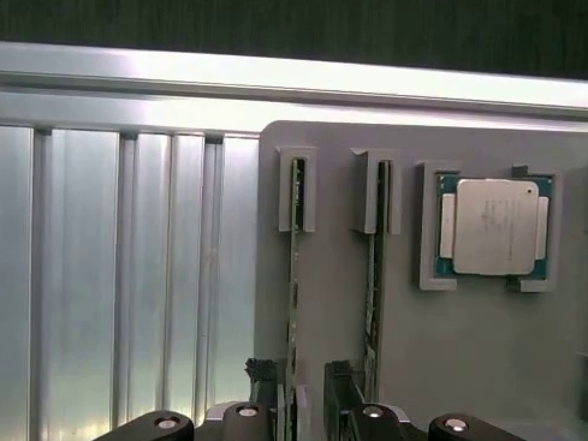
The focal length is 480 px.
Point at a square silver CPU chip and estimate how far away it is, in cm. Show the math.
Position in the image: (494, 224)
Edges: (490, 179), (490, 274)
Apparent size = 274 - 179 = 95 px
True size ~ 4.2 cm
Distance from the camera = focal length * true size / apparent size = 480 * 4.2 / 95 = 21.2 cm
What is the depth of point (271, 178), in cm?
21.7
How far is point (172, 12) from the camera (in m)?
1.030
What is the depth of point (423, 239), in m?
0.212
